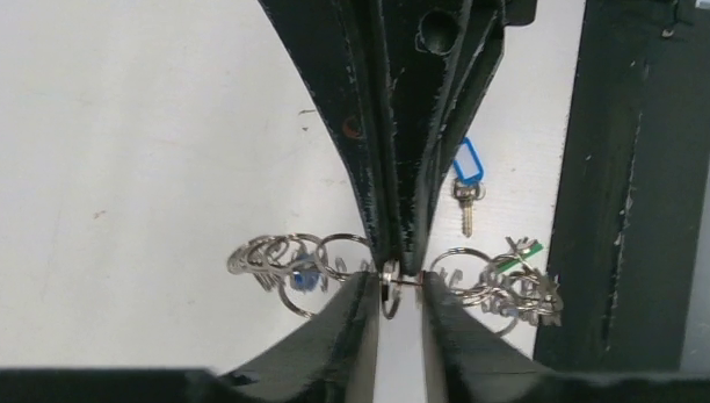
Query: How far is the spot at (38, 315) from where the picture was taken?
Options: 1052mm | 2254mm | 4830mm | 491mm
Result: 491mm
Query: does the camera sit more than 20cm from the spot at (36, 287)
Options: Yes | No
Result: Yes
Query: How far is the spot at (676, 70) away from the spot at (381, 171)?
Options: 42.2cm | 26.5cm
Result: 42.2cm
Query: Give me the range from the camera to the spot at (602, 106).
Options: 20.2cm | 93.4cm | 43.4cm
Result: 43.4cm
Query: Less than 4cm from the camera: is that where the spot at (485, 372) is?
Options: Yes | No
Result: No
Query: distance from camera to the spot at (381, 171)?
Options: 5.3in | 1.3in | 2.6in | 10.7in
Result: 5.3in
